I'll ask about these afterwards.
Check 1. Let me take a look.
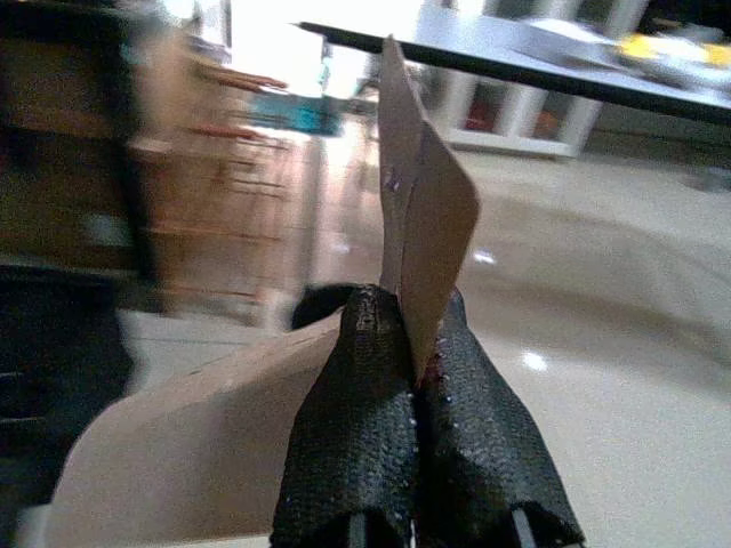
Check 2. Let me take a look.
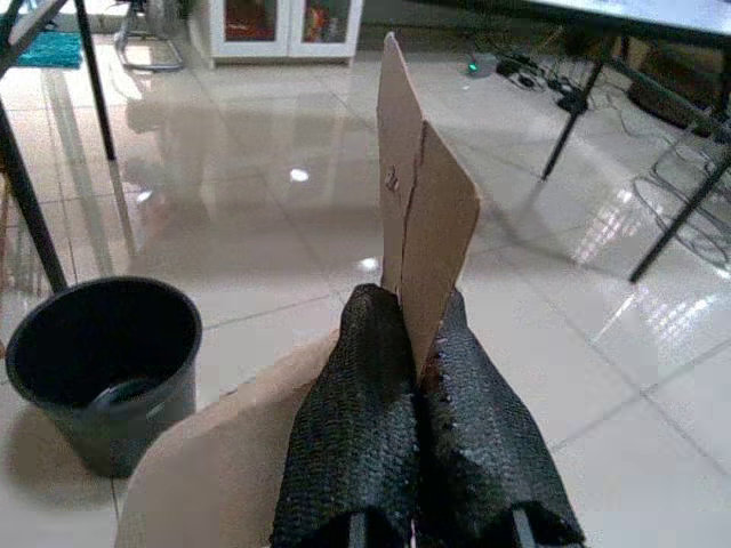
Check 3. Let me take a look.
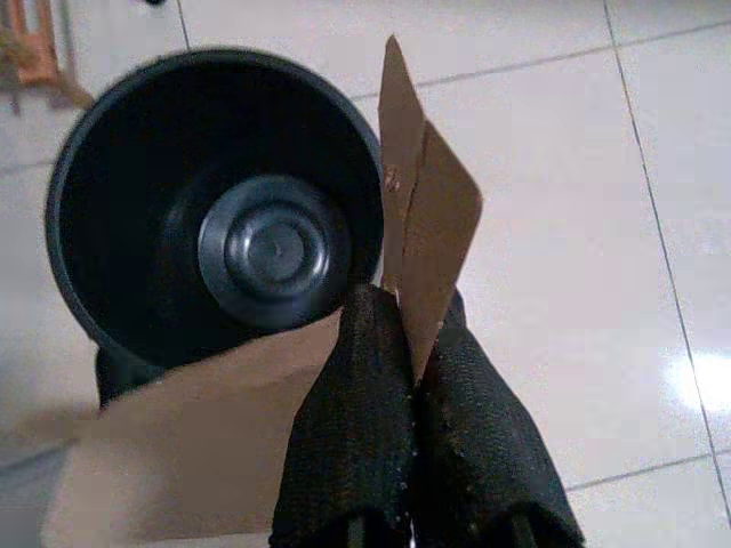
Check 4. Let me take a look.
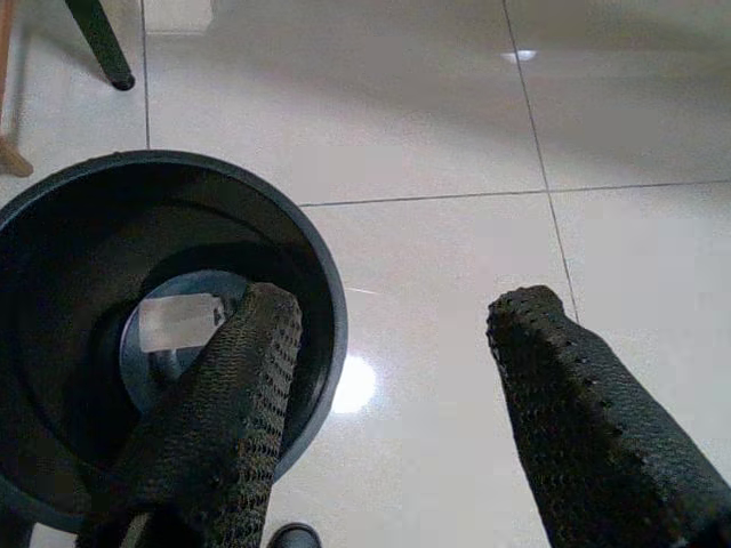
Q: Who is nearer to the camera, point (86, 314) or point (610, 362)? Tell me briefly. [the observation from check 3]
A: Point (86, 314), I think.
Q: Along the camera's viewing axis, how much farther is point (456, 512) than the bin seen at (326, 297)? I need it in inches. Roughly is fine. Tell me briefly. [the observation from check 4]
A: 8 inches.
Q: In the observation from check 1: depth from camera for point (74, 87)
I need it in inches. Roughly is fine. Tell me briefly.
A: That's 35 inches.
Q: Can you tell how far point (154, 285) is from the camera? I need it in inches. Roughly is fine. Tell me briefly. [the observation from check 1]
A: The depth is 42 inches.
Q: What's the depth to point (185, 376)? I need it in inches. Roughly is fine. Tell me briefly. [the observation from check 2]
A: Estimated at 25 inches.
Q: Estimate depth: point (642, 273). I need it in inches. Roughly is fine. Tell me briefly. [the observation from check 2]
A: That's 51 inches.
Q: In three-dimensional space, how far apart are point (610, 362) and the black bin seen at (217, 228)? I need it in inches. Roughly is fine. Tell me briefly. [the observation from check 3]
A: That's roughly 20 inches.
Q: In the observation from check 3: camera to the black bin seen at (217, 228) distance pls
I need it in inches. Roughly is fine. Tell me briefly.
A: I'd estimate 21 inches.
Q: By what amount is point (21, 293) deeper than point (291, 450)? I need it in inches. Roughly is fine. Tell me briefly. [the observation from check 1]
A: 33 inches behind.
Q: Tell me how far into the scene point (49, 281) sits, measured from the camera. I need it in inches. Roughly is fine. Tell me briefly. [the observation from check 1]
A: Estimated at 35 inches.
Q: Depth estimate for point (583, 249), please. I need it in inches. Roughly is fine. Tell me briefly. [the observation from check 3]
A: Close to 22 inches.
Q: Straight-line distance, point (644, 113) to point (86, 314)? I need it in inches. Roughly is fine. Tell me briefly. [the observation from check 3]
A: ~25 inches
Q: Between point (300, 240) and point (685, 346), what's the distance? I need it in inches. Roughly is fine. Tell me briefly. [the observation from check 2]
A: The distance is about 40 inches.
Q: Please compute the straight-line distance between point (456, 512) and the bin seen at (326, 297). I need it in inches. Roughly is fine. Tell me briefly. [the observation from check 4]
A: Close to 14 inches.
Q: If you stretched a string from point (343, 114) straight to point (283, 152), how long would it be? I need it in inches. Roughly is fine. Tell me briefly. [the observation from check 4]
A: Estimated: 4 inches.
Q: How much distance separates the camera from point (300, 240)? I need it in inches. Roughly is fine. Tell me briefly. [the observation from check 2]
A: 47 inches from the camera.
